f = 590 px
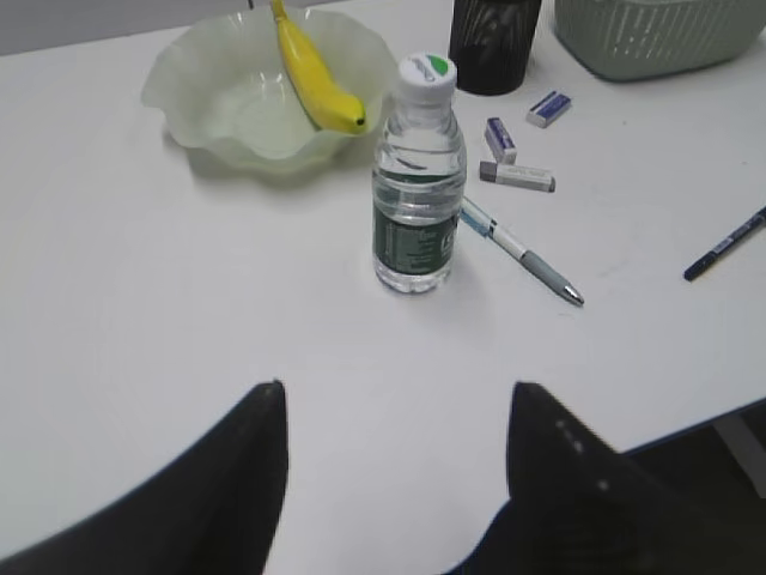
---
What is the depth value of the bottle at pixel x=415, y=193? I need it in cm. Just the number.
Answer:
34.2
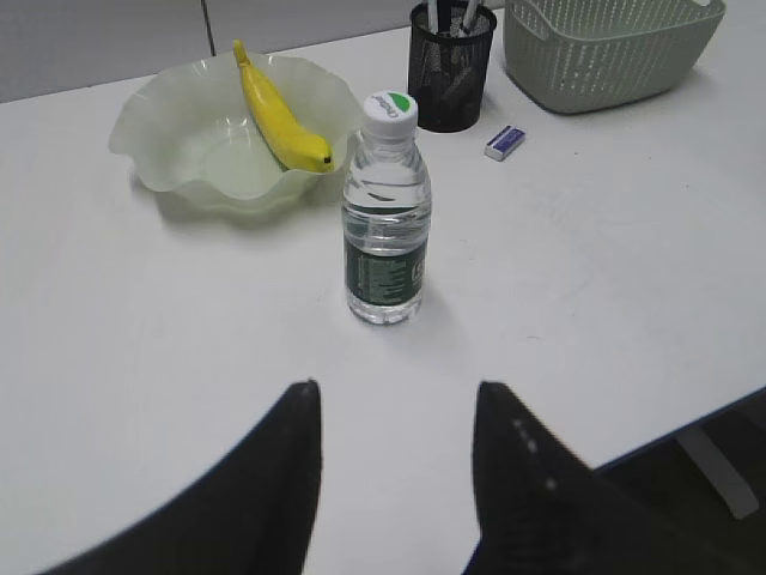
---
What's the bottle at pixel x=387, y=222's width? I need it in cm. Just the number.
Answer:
5.6
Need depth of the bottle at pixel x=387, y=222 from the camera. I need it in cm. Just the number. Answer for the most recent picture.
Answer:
35.6
